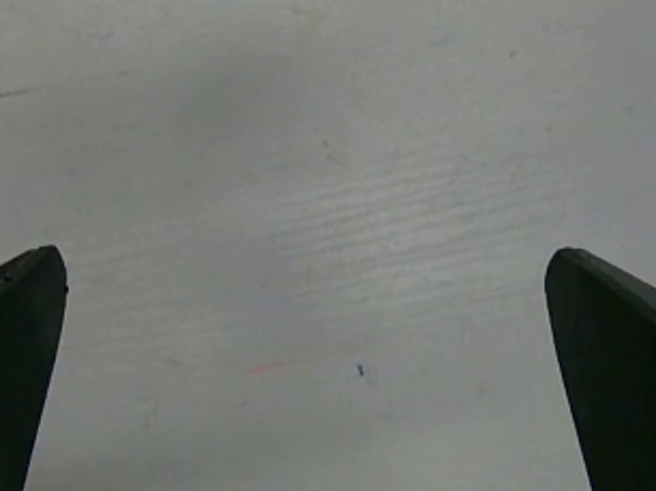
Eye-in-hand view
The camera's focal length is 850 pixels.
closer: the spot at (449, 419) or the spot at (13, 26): spot at (13, 26)
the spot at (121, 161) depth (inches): 10.1
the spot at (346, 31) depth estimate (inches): 10.0
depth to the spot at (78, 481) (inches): 11.1
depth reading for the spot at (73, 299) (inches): 10.4
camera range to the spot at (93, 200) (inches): 10.1
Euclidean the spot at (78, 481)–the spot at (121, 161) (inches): 4.2
